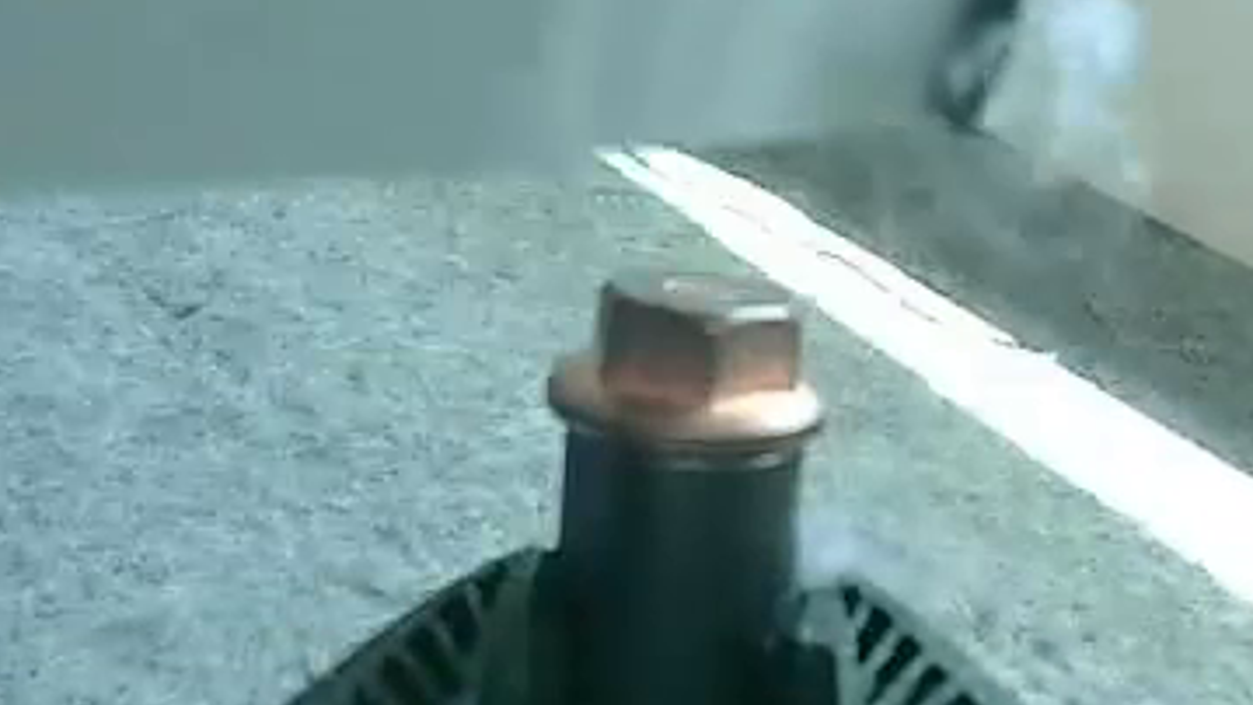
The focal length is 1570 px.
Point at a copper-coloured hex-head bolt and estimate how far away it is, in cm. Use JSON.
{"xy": [692, 361], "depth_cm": 11.0}
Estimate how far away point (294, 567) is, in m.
0.31
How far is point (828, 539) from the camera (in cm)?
35.2
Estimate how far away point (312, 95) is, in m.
0.08
